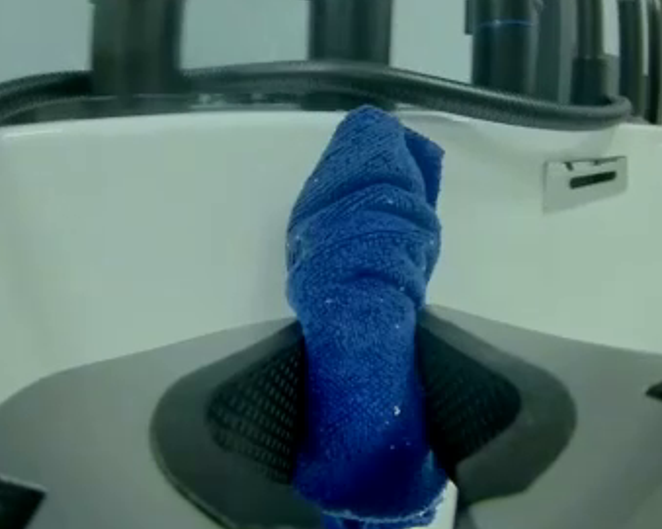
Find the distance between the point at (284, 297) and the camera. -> 11.0 centimetres
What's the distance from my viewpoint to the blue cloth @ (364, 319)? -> 9.2 centimetres
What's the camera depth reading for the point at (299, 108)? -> 10.2 centimetres
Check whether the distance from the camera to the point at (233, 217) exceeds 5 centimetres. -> yes
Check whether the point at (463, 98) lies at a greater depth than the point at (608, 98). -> no
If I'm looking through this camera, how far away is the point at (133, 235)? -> 9.1 centimetres
